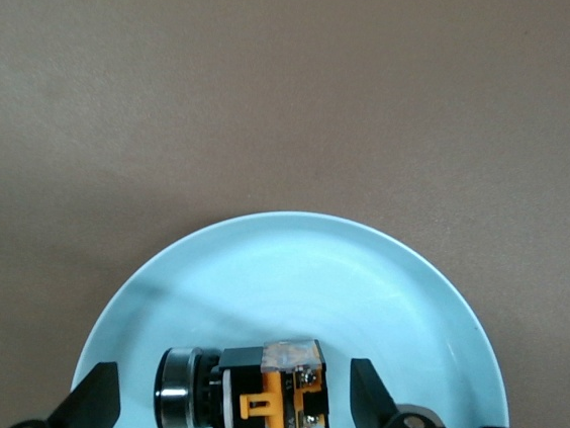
> sideways offset the pale blue round plate seen at <340, 266> vs gripper
[meters] Positive means left.
-0.046
> What's the z-distance of the pale blue round plate seen at <340, 266> from the camera, in meters?
0.179
> image from the wrist: is it up or down to get on the pale blue round plate seen at <340, 266>
up
